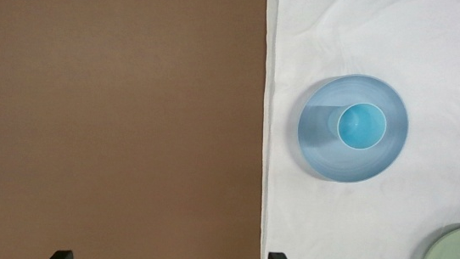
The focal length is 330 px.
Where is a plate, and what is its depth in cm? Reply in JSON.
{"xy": [320, 143], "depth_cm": 61.6}
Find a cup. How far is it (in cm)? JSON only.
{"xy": [361, 126], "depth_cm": 57.8}
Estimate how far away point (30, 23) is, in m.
0.62
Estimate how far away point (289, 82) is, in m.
0.61
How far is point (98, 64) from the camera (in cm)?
62.7
